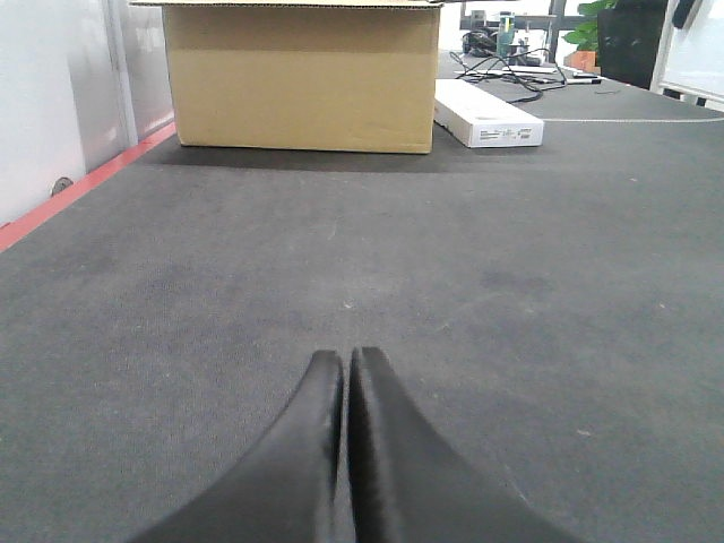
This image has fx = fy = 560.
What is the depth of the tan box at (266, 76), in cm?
95.0
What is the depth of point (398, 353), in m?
0.427
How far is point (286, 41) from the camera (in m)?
0.924
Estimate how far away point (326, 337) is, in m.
0.446
